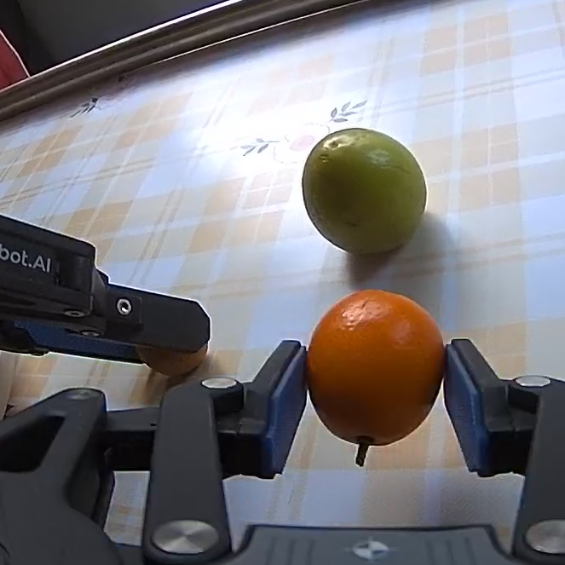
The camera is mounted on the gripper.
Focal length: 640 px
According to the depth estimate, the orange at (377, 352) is 126 mm from the camera.
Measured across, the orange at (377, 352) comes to 30 mm.
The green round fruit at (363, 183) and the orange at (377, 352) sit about 103 mm from each other.
